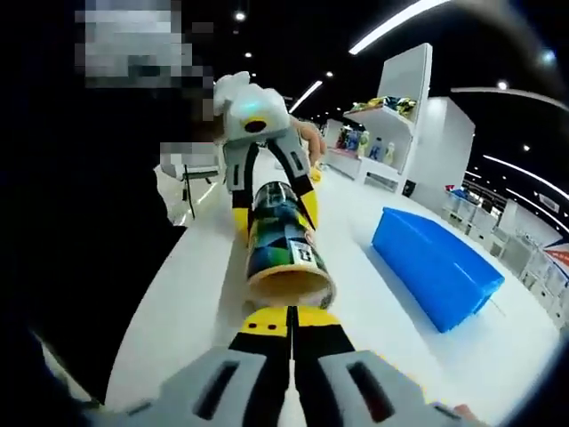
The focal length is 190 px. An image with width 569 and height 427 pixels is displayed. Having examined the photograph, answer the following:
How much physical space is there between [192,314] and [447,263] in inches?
10.50

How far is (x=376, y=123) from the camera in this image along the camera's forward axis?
1259 mm

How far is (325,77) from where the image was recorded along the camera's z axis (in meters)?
3.651

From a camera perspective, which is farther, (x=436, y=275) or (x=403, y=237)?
(x=403, y=237)

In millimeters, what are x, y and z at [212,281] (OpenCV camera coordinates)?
(-79, 65, 161)

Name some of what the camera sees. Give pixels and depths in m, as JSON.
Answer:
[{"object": "blue box", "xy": [436, 267], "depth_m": 0.178}]

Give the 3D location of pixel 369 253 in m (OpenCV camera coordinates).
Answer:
(0.126, 0.067, 0.294)

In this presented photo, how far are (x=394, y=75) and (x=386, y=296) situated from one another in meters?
1.888

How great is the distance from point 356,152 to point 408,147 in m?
0.383

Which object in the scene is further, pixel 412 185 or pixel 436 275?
pixel 412 185

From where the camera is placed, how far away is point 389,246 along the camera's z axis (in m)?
0.277

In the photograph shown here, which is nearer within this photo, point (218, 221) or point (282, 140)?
point (282, 140)

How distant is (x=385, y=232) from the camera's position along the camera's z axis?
11.51 inches

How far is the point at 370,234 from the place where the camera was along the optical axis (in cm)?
37.9

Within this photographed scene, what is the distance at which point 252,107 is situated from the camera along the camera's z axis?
0.530 feet

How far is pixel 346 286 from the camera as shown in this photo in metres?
0.204

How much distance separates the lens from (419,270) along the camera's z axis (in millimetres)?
206

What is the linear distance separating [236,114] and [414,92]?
4.906ft
